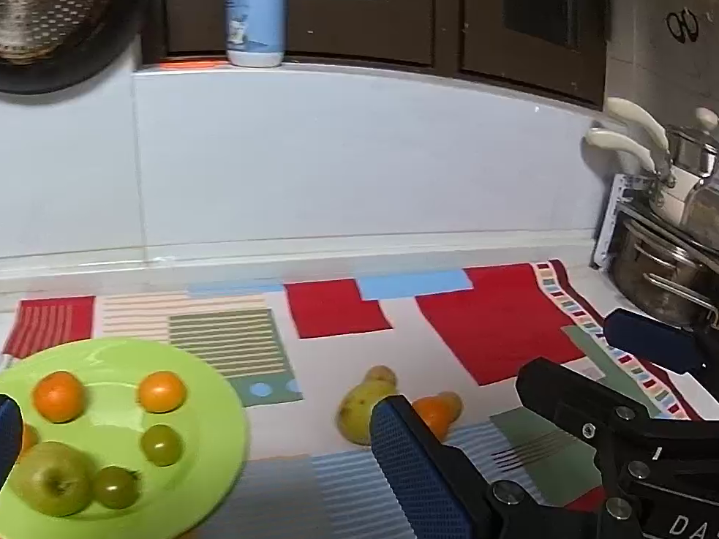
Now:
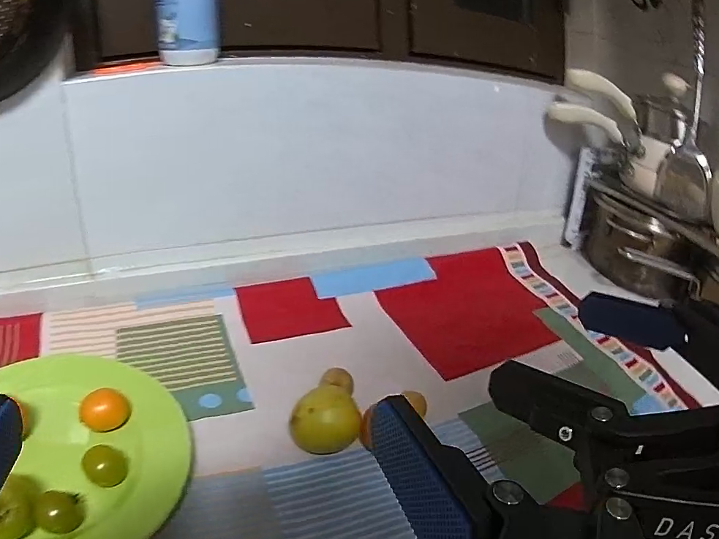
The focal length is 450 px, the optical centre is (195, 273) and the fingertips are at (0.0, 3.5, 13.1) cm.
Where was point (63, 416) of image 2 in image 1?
[118, 396]
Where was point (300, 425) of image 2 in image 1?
[349, 416]
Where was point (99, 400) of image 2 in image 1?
[157, 382]
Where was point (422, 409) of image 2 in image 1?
[453, 409]
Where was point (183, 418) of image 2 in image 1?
[240, 404]
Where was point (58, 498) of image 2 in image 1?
[117, 474]
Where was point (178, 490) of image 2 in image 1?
[234, 471]
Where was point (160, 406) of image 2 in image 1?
[216, 391]
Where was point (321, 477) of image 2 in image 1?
[365, 466]
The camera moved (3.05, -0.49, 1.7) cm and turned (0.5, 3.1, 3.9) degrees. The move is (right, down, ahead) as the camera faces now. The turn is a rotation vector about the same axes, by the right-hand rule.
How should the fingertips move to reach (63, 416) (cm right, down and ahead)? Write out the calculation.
In image 1: (118, 396)
Lens distortion: too large to triangulate
Depth ≈ 33.9 cm
Right of the camera ≈ -10.7 cm
Down from the camera ≈ 11.5 cm
From the fingertips = (right, down, depth) - fingertips = (-10.7, 11.5, 33.9) - (0.0, 3.5, 13.1) = (-10.7, 8.0, 20.8) cm
Would the fingertips close on that exact spot? no
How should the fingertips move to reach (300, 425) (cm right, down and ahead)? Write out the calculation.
In image 1: (349, 416)
Lens distortion: too large to triangulate
Depth ≈ 28.6 cm
Right of the camera ≈ 7.0 cm
Down from the camera ≈ 10.2 cm
From the fingertips = (right, down, depth) - fingertips = (7.0, 10.2, 28.6) - (0.0, 3.5, 13.1) = (7.0, 6.7, 15.5) cm
Would the fingertips close on that exact spot? no
